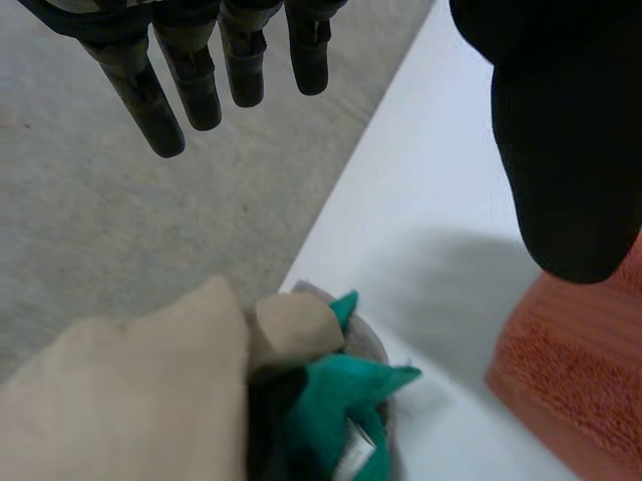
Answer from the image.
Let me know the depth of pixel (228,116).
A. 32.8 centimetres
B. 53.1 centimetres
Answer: B
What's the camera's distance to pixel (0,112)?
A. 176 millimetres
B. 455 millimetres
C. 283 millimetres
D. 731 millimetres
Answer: B
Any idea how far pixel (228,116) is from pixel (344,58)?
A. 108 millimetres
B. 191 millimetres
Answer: B
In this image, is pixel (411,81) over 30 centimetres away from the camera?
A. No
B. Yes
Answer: B
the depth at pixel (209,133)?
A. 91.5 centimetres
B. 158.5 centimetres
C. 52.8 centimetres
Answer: C
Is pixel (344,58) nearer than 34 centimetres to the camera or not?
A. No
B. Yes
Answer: A
